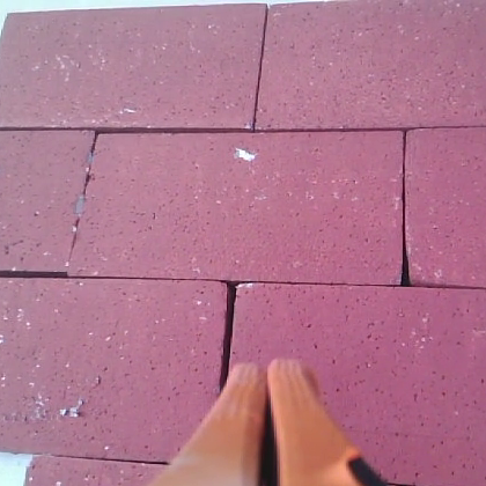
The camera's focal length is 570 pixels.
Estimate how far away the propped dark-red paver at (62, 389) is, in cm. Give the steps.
Actual size ≈ 12.0 cm
Edges: (61, 453), (66, 279)
Apparent size = √((66 − 61)² + (453 − 279)²) = 174 px
Distance = focal length × actual size / apparent size = 570 × 12.0 / 174 = 39.3 cm
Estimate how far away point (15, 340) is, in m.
0.41
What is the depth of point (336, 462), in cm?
7.9
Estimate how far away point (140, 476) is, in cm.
36.0
